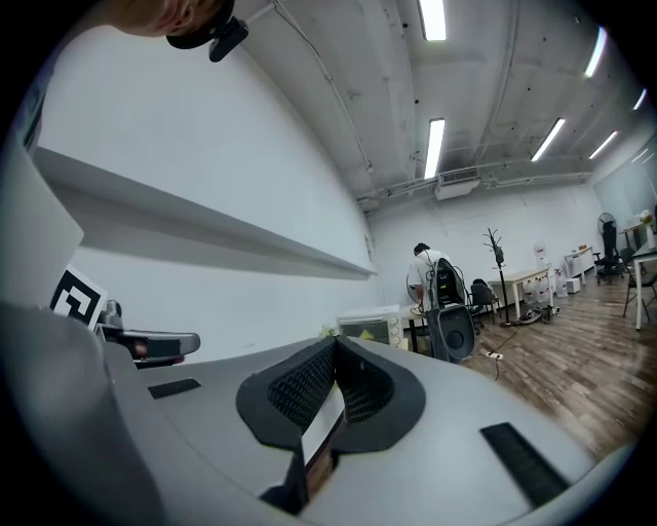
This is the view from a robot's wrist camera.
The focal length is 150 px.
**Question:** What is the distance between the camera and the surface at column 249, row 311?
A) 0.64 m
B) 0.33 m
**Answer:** A) 0.64 m

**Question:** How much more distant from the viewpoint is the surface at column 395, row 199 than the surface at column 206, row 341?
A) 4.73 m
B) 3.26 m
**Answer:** B) 3.26 m

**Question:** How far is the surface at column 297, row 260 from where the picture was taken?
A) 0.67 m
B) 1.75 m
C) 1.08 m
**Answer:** C) 1.08 m

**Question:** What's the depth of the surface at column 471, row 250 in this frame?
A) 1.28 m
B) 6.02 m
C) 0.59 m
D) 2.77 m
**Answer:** D) 2.77 m

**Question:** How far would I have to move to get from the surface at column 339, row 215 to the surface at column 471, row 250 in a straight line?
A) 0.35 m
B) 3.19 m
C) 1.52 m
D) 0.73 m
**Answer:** B) 3.19 m

